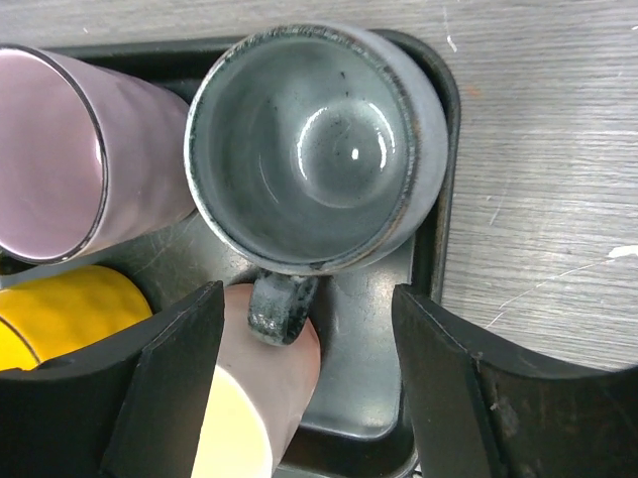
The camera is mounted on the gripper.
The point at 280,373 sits seven inches from the camera.
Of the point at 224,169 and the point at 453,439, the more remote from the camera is the point at 224,169.
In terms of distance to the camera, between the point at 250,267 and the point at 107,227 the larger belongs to the point at 250,267.
